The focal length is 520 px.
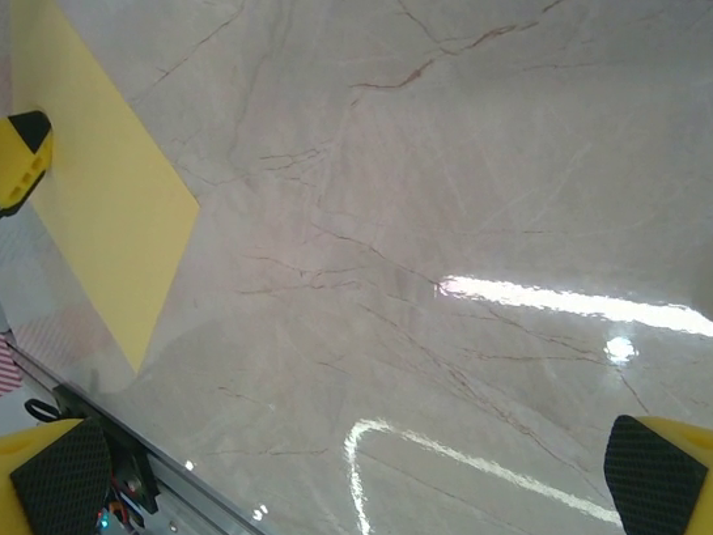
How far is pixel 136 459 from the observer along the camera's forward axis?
0.421 m

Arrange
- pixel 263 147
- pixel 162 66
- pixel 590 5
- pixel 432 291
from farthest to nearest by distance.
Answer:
pixel 162 66 > pixel 263 147 > pixel 432 291 > pixel 590 5

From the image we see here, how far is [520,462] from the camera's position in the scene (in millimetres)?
159

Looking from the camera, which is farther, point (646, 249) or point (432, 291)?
point (432, 291)

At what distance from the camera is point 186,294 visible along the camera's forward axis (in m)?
0.271

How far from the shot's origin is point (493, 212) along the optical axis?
134mm

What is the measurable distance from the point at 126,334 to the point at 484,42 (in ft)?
1.049

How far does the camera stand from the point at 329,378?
21.0 centimetres

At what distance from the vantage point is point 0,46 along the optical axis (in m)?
0.330

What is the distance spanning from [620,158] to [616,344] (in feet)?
0.148

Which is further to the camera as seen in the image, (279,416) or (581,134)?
(279,416)

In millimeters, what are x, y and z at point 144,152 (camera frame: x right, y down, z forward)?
(-104, -56, 247)

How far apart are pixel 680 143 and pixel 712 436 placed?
0.055m

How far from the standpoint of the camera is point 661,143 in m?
0.103

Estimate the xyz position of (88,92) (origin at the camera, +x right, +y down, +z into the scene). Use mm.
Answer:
(-143, -93, 266)

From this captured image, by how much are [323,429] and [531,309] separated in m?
0.124

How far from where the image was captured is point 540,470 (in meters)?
0.154

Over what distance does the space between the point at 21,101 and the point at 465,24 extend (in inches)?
13.31

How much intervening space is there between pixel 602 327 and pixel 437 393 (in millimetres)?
63

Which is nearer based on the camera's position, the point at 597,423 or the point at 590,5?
the point at 590,5

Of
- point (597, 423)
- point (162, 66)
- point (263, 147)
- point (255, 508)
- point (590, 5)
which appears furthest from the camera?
point (255, 508)

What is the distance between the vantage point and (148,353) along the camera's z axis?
340 mm

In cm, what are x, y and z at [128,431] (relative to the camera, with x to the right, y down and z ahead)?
(-19.3, 13.9, 43.6)
